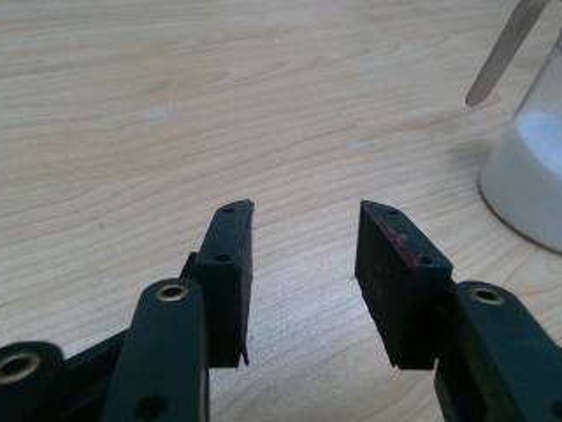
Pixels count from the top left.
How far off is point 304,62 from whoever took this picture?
approx. 30.1 cm
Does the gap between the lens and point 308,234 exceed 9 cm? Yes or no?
yes
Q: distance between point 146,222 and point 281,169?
approx. 7.6 cm
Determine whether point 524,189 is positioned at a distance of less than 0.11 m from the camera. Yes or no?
no
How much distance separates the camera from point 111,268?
approx. 15.1 cm
